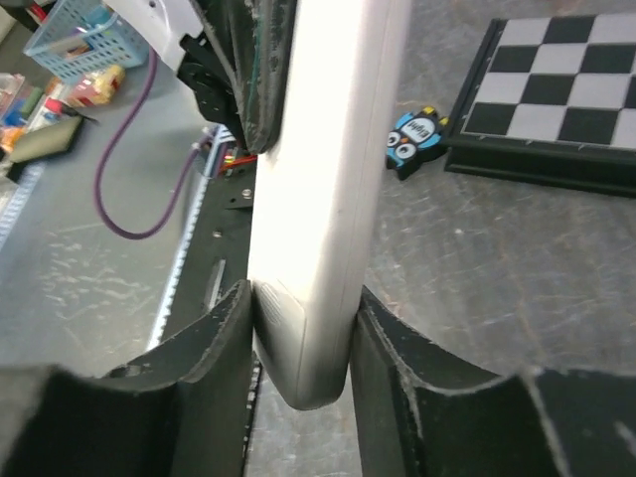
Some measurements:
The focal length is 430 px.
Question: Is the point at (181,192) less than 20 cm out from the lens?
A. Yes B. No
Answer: B

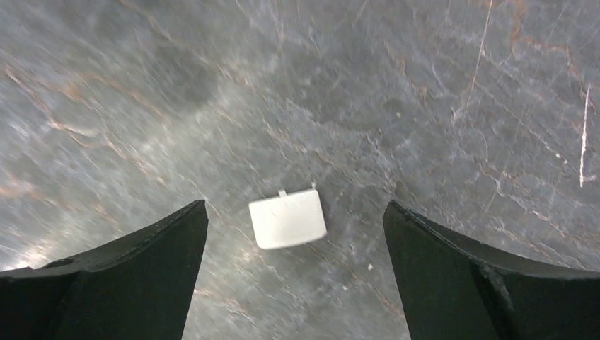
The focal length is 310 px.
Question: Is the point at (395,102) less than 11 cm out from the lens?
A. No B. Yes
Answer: A

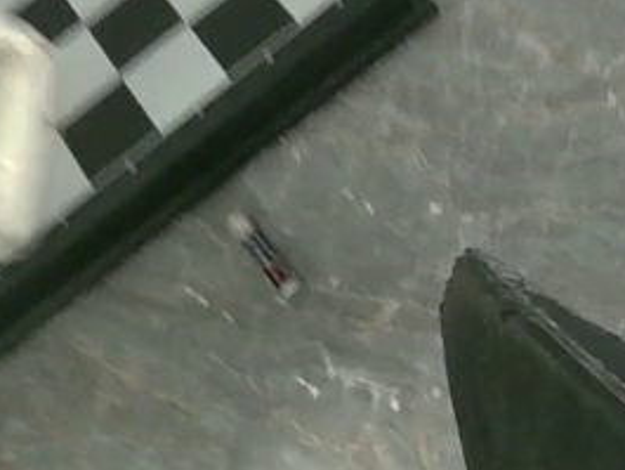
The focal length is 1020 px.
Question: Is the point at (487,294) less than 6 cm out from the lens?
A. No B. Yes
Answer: A

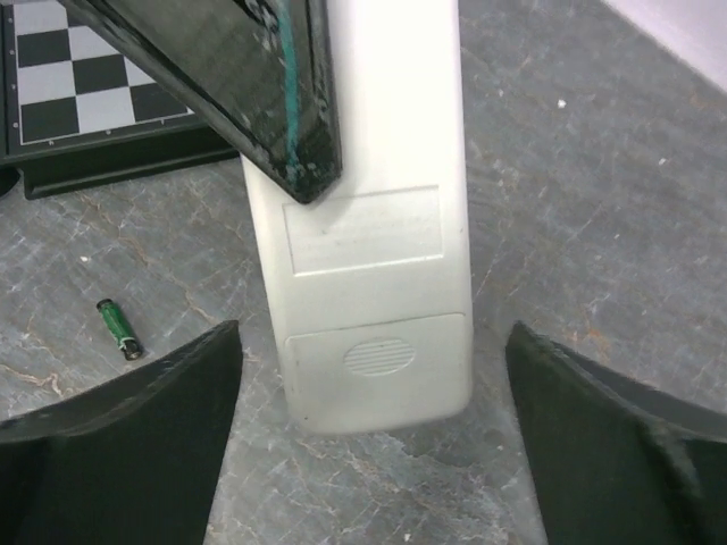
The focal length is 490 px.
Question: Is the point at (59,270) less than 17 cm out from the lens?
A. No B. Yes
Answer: A

